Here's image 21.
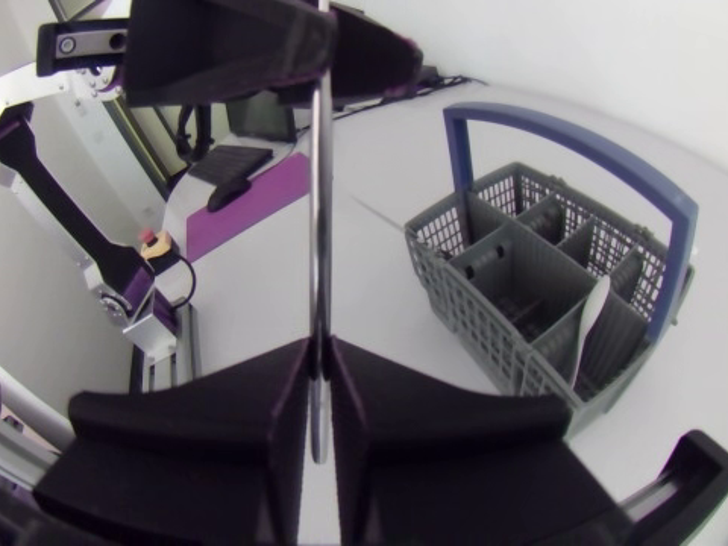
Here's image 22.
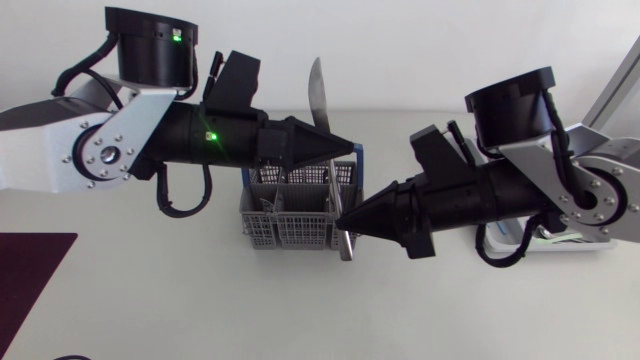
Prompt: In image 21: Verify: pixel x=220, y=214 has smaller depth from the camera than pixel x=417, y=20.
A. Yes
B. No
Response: A

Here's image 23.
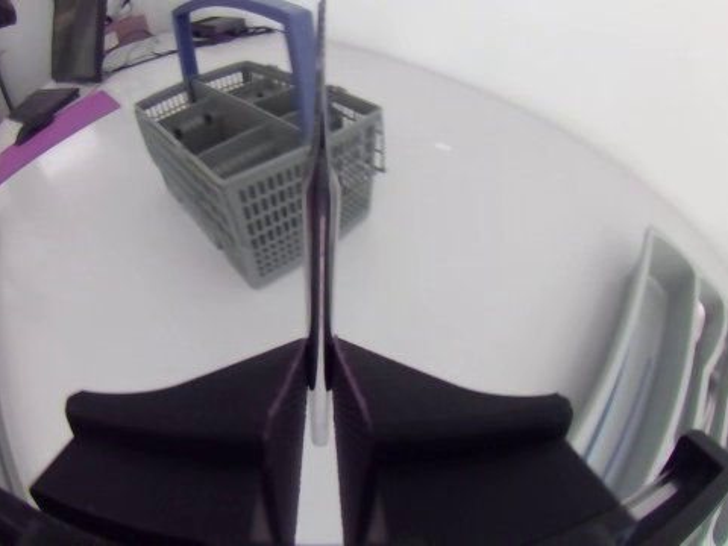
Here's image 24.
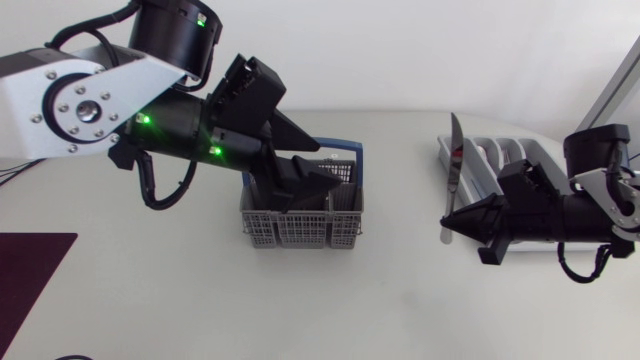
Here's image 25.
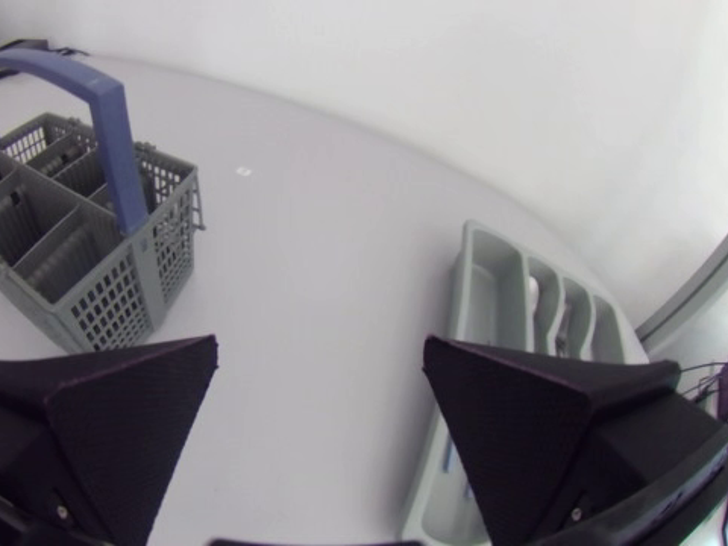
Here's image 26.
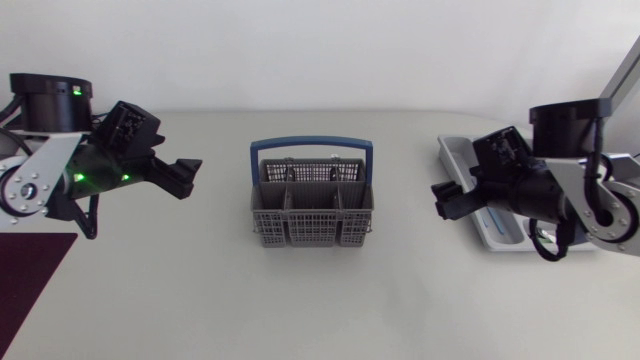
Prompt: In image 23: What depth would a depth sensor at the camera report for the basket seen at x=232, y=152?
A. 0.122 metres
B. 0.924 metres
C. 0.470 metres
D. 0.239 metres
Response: D

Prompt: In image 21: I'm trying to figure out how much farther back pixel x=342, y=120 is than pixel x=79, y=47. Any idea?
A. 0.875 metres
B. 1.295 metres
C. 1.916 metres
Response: A

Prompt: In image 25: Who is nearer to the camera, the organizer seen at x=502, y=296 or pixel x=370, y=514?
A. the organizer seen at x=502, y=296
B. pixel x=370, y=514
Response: B

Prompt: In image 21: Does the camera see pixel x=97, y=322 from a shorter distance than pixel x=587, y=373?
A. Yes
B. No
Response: B

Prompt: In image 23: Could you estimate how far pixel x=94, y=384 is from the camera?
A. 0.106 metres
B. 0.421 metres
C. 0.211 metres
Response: C

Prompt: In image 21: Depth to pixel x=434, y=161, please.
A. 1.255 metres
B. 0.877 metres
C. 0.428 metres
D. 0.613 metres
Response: D

